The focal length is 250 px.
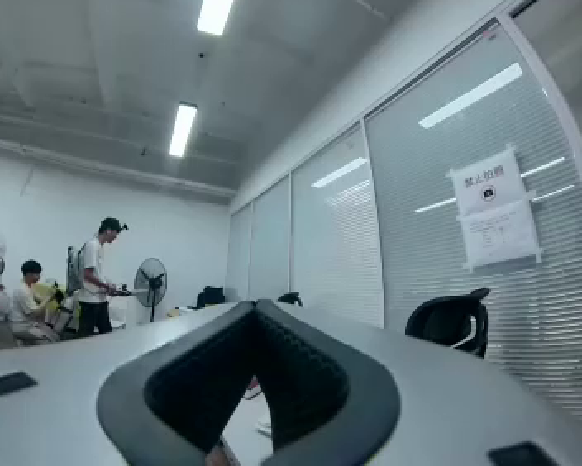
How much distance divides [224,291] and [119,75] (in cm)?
379.0

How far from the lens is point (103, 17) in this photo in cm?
161.5

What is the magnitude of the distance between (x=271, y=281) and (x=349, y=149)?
5.303 ft

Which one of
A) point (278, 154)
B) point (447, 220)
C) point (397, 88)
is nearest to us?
point (447, 220)

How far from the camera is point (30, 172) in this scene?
2.908 m

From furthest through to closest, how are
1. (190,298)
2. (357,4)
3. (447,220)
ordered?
(190,298) > (357,4) > (447,220)

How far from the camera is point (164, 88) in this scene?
2821mm

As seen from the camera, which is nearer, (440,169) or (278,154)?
(440,169)

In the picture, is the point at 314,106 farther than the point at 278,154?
No

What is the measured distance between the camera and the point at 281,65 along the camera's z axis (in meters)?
2.504

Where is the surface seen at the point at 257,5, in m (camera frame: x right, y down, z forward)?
(-0.270, -2.144, 1.760)

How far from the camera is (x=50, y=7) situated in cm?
128.0

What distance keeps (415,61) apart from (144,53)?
2958mm

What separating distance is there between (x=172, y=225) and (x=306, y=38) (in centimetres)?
357.4

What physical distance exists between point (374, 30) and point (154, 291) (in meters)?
4.371

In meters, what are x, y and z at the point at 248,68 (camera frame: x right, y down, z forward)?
(-0.477, -1.967, 2.559)

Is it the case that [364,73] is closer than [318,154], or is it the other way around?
[364,73]

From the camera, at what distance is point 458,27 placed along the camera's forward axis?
3.193 ft

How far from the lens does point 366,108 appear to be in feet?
5.440

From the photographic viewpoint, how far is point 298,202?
2.429 meters

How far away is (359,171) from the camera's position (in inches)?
67.75

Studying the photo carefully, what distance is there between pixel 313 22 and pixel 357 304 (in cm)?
254.4

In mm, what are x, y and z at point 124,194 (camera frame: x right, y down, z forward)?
(-2873, -584, 3745)
